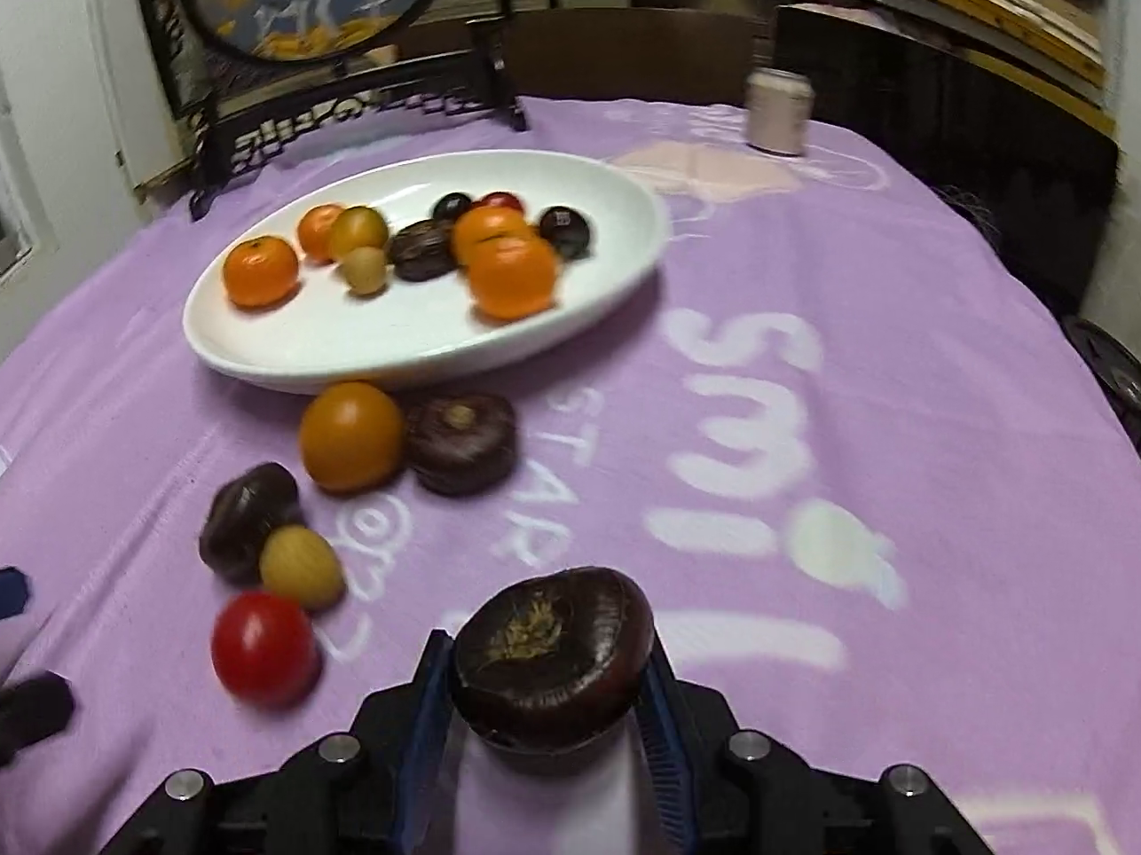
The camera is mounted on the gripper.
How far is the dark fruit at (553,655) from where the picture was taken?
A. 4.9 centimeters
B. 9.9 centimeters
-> B. 9.9 centimeters
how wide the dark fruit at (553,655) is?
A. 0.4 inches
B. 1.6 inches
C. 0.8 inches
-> B. 1.6 inches
